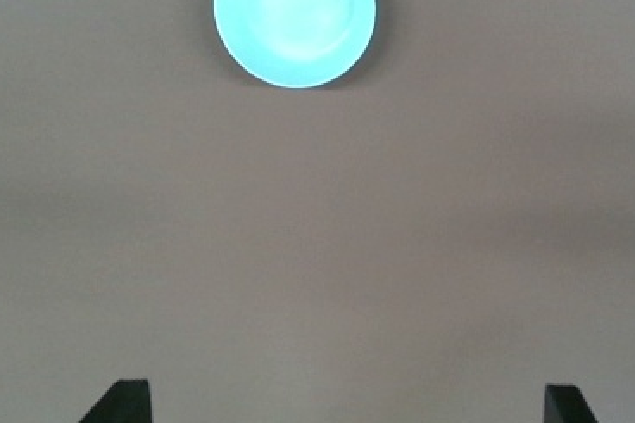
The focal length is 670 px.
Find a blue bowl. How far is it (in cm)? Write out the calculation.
Position in the image: (295, 6)
Endpoints: (213, 6), (377, 6)
Apparent size = 377 − 213 = 164 px
True size ≈ 12.1 cm
Depth = focal length × true size ÷ apparent size = 670 × 12.1 ÷ 164 = 49.4 cm
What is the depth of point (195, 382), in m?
0.63
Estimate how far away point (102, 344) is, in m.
0.62
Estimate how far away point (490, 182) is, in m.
0.58
